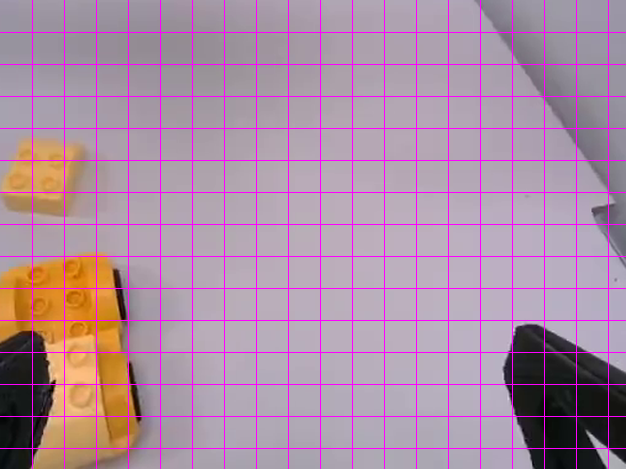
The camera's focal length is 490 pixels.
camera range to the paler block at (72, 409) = 19 centimeters
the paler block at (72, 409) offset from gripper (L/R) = left 8 centimeters
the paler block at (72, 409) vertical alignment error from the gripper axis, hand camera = down 10 centimeters
